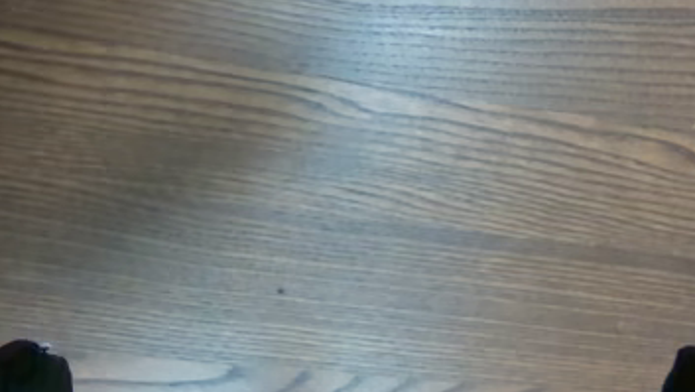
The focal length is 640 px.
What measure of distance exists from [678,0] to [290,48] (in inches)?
8.46

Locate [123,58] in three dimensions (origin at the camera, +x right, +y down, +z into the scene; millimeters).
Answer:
(-109, -68, 310)

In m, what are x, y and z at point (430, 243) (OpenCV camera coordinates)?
(0.046, 0.026, 0.357)

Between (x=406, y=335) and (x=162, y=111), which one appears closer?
(x=162, y=111)

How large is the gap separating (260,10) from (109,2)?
7.2 cm

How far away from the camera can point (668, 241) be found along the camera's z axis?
37.8 cm

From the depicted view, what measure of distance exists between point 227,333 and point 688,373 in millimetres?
292

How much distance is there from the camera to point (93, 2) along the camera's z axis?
0.301m

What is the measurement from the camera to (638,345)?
394 mm

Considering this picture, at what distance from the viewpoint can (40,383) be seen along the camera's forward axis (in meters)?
0.096

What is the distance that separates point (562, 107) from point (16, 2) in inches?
11.09

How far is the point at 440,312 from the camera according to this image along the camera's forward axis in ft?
1.210

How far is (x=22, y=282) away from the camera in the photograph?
332 millimetres

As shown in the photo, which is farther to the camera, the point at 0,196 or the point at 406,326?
the point at 406,326

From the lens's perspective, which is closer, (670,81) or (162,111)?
(162,111)

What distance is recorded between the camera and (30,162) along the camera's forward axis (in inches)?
12.48

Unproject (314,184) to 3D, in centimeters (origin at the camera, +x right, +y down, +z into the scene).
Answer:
(-1.7, -0.7, 33.9)

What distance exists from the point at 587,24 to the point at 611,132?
63 mm

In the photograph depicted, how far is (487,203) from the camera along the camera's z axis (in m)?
0.356

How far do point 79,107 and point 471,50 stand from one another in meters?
0.200

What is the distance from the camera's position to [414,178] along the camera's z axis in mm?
346
